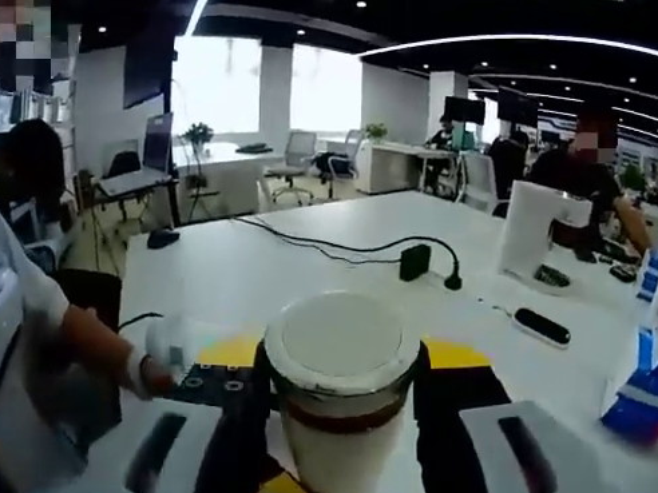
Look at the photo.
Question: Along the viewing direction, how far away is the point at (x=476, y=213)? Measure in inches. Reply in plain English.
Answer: The camera is 40.5 inches from the point at (x=476, y=213).

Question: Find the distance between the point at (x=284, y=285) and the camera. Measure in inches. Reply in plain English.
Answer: Depth: 21.0 inches.

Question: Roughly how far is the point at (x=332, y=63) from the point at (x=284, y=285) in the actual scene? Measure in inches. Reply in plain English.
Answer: approx 227.9 inches

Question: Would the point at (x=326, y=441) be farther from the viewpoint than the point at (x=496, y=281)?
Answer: No.

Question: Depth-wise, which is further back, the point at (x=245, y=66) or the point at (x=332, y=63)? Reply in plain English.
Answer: The point at (x=332, y=63) sits farther back.

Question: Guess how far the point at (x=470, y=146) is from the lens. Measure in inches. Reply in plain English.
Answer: The depth is 138.8 inches.

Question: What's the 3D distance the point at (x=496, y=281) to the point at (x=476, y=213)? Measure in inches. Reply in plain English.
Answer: That's roughly 22.6 inches.

